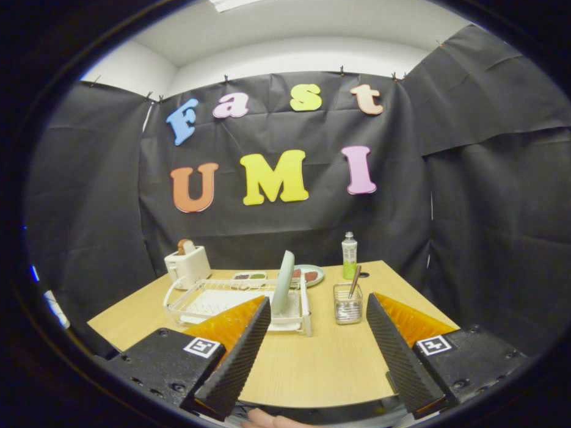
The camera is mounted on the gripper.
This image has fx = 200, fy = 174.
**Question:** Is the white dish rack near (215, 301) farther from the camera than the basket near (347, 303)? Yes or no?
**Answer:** yes

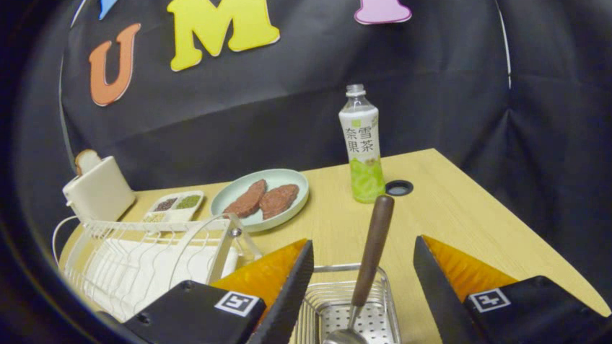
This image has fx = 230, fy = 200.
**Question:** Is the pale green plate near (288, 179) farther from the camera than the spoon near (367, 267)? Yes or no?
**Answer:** yes

